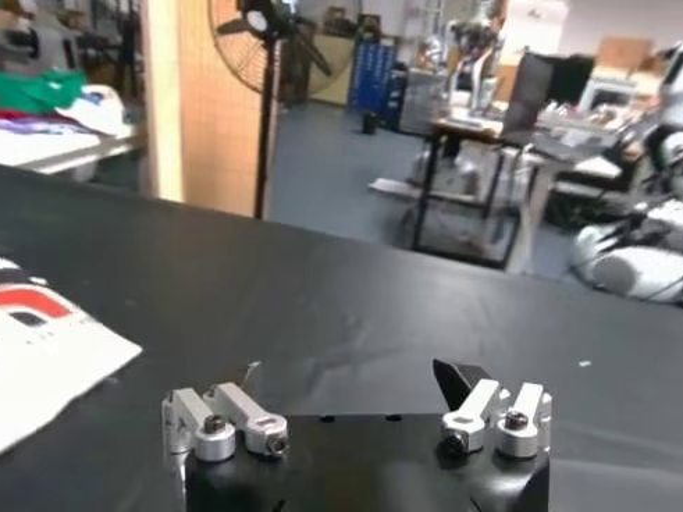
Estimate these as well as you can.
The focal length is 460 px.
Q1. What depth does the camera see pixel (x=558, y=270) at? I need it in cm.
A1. 275.0 centimetres.

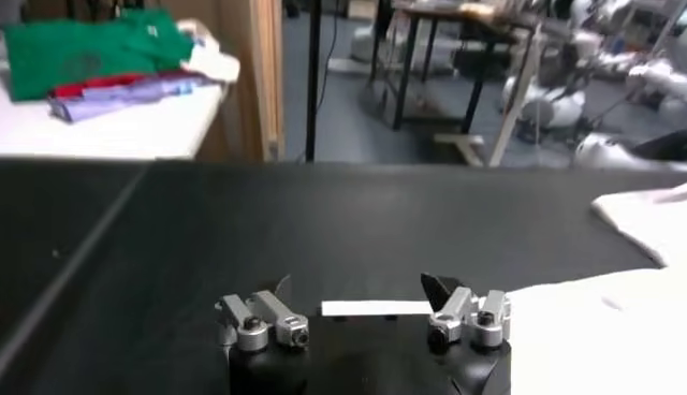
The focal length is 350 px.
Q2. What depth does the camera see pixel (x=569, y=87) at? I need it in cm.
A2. 191.8 centimetres.

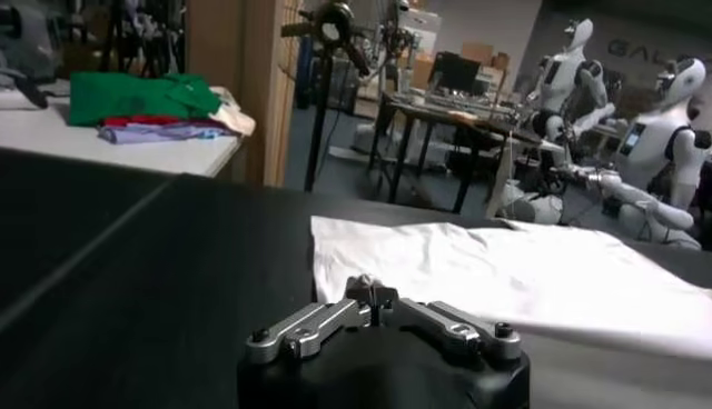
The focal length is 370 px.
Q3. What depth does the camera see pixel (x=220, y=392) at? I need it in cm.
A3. 26.0 centimetres.

